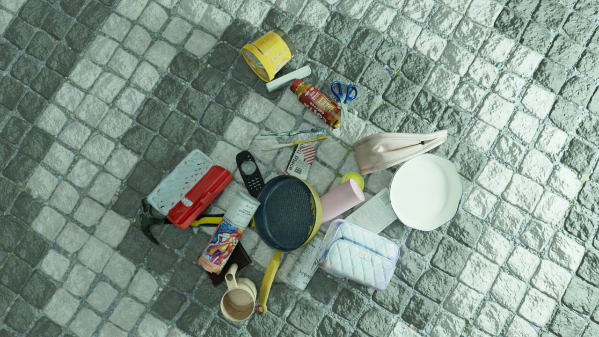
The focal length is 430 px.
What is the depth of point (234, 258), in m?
1.16
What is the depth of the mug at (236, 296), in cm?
110.2
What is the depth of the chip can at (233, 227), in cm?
112.2
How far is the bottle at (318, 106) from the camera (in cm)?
119.7
